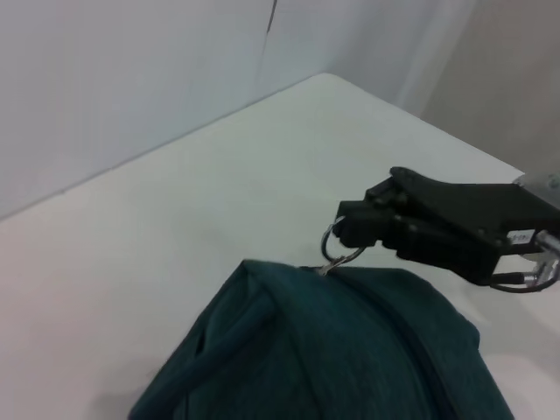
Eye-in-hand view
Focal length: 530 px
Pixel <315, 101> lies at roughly 77.6 cm from the camera.
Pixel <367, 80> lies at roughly 103.8 cm from the camera.
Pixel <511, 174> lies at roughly 76.9 cm from the camera.
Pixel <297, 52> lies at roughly 72.5 cm from the camera.
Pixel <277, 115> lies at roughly 71.7 cm from the camera.
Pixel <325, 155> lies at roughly 67.6 cm from the camera.
